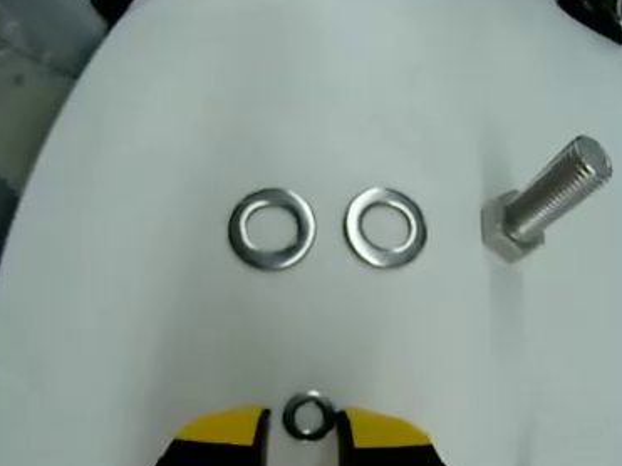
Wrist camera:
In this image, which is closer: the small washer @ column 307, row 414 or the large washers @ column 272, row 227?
small washer
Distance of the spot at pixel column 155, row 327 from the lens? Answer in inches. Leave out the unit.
5.0
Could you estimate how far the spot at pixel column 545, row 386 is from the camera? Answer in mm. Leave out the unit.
122
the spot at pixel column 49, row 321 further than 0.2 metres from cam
no
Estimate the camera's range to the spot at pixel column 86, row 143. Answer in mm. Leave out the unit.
161
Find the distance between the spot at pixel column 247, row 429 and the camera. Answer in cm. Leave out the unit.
8.6
